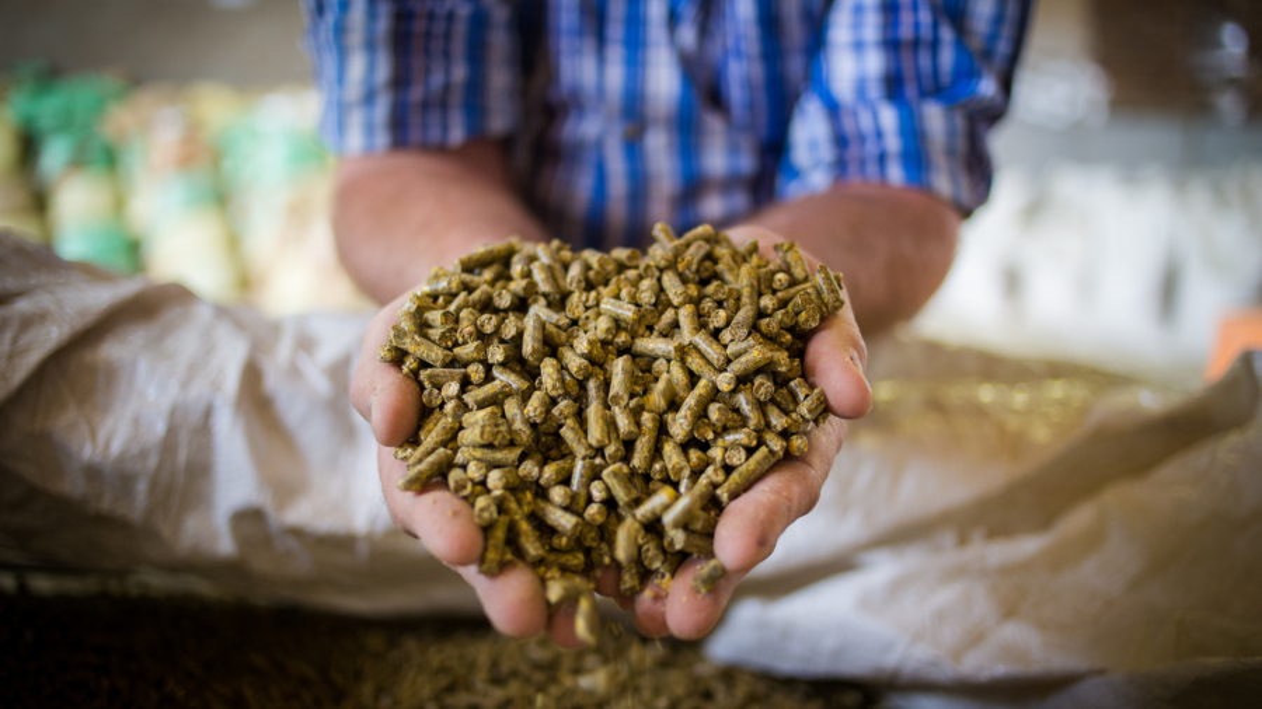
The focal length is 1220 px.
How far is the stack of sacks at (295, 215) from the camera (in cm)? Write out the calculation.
Edge pixels: (255, 97), (309, 310)
Real size: about 24.6 cm
Size in pixels = sqrt((309 - 255)^2 + (310 - 97)^2) = 220 px
Depth = focal length * real size / size in pixels = 1220 * 24.6 / 220 = 136.4 cm
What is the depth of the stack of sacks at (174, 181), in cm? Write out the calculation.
Edge pixels: (168, 86), (178, 283)
Real size: about 21.6 cm
Size in pixels = sqrt((178 - 168)^2 + (283 - 86)^2) = 197 px
Depth = focal length * real size / size in pixels = 1220 * 21.6 / 197 = 133.8 cm
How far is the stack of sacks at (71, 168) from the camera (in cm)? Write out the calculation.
Edge pixels: (65, 74), (77, 260)
Real size: about 19.9 cm
Size in pixels = sqrt((77 - 65)^2 + (260 - 74)^2) = 186 px
Depth = focal length * real size / size in pixels = 1220 * 19.9 / 186 = 130.5 cm
